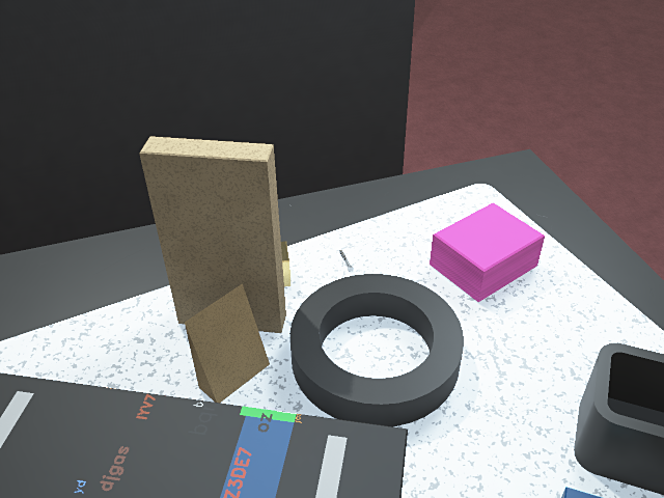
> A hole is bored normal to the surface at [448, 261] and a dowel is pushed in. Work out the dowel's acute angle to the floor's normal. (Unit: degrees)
approximately 90°
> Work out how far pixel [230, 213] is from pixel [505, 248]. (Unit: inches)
approximately 8.2 inches
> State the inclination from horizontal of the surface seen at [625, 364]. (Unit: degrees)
approximately 90°
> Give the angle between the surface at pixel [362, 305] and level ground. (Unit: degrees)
approximately 90°
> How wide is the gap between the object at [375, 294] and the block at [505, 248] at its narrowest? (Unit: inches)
approximately 1.4 inches
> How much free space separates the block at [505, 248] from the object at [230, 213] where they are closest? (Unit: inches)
approximately 4.8 inches
